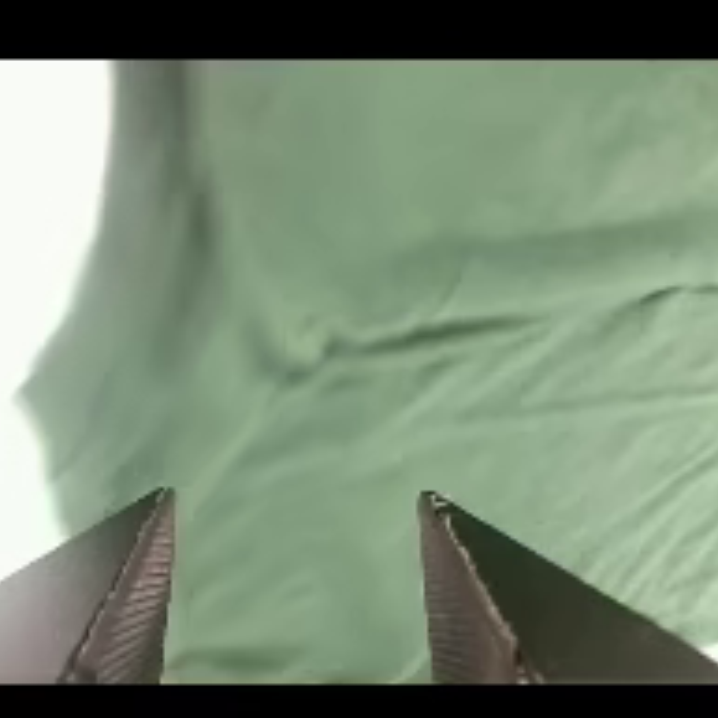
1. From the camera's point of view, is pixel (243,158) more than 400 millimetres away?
No.
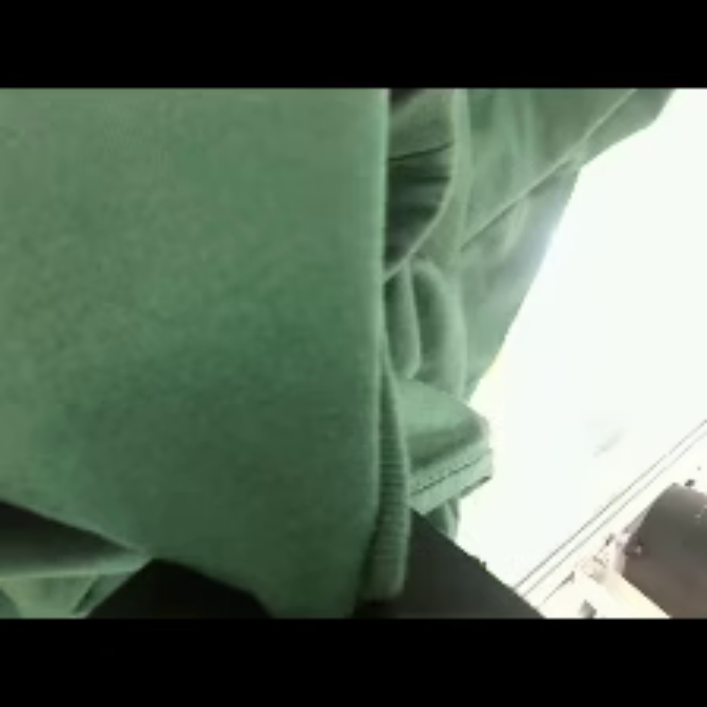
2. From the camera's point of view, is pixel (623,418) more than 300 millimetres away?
Yes.
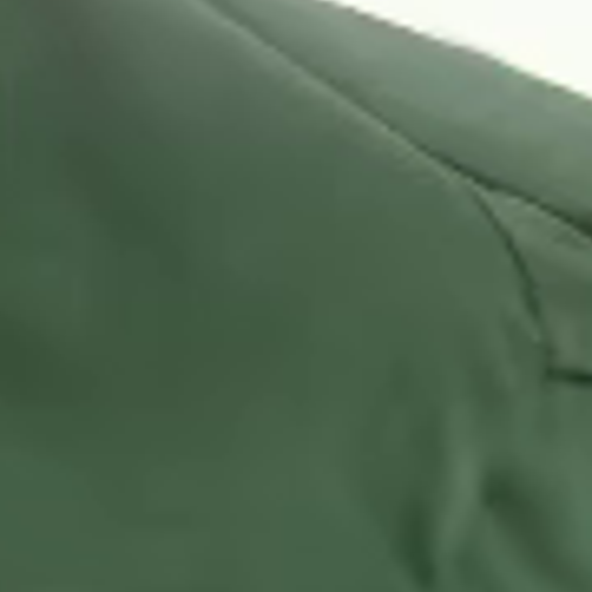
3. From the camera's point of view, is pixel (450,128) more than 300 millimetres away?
Yes.
